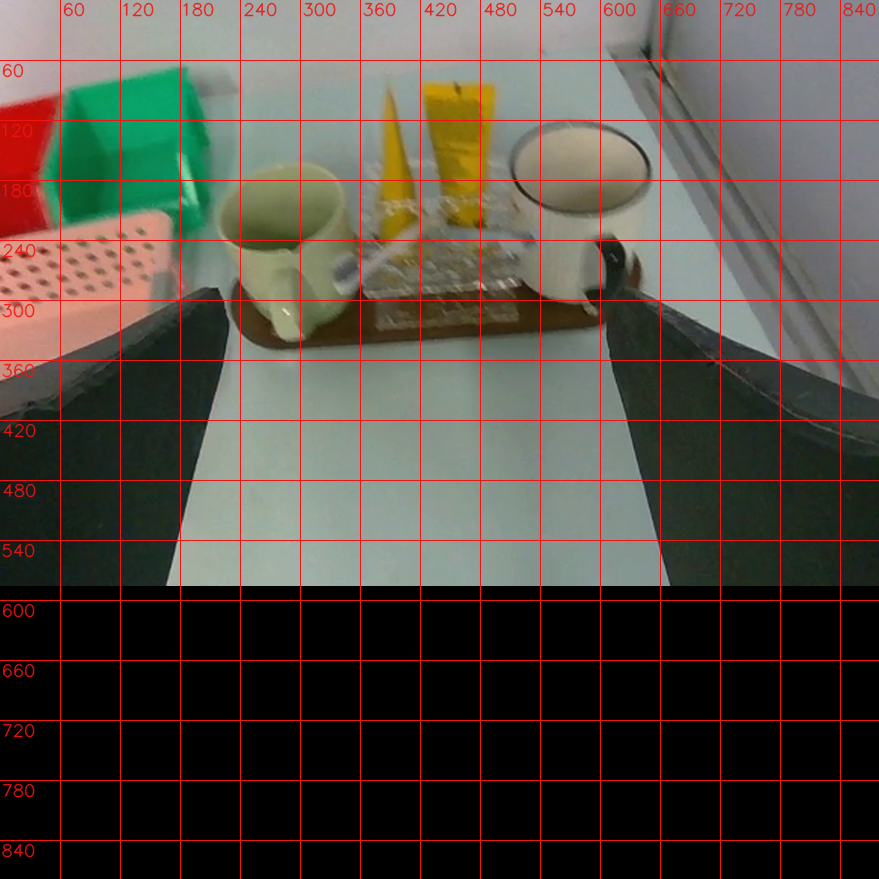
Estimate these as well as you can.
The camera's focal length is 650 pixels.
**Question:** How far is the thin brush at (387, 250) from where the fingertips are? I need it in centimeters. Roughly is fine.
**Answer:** 24 centimetres

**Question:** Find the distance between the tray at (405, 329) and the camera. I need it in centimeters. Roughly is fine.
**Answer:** 46 centimetres

